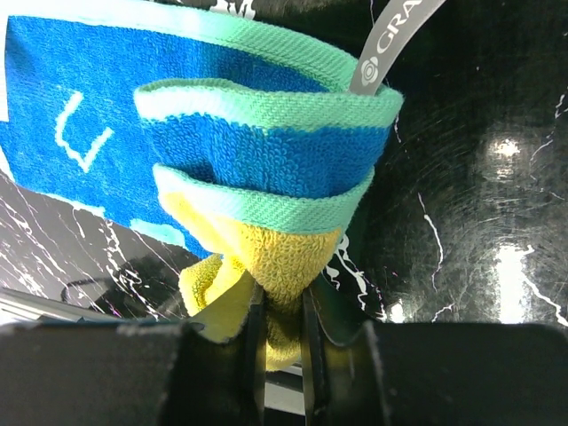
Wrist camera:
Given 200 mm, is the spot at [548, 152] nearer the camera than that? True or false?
true
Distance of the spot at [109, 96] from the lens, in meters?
I'd say 0.169 m.
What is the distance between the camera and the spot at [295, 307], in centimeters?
I'd estimate 11.2 cm.
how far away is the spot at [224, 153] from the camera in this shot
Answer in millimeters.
The spot at [224, 153] sits about 91 mm away.
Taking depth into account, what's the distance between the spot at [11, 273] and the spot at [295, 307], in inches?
I'd say 21.5 in.
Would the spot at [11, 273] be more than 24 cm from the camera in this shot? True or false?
true
